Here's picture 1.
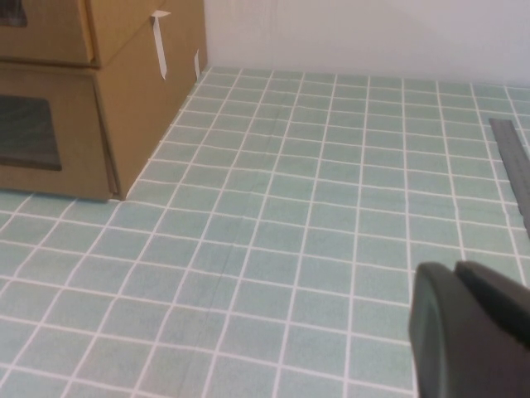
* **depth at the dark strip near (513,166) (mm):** 577
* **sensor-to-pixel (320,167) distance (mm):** 575
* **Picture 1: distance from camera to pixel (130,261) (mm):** 454
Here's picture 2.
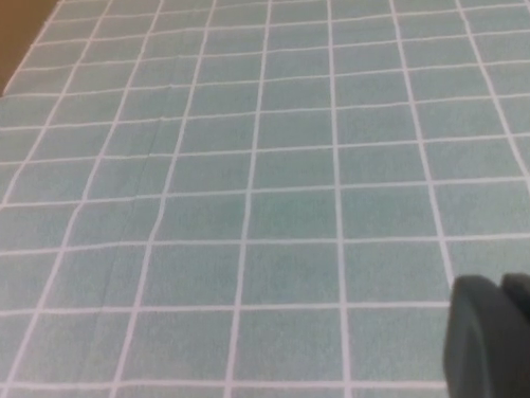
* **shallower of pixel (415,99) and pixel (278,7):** pixel (415,99)
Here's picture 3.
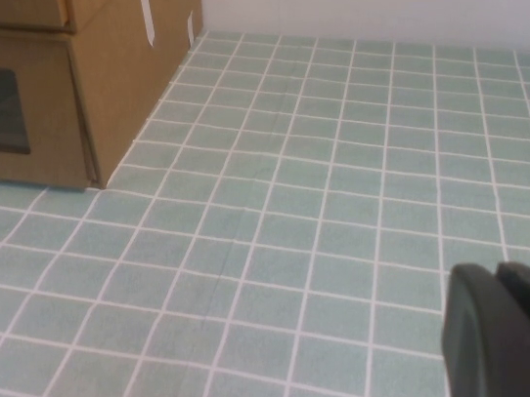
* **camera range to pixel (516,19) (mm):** 727
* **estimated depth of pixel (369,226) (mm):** 487
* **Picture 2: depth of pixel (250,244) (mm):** 324
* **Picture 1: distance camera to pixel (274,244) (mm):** 473
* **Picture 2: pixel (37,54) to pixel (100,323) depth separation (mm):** 217
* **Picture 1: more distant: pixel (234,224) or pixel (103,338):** pixel (234,224)
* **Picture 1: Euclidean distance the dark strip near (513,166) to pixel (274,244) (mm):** 307
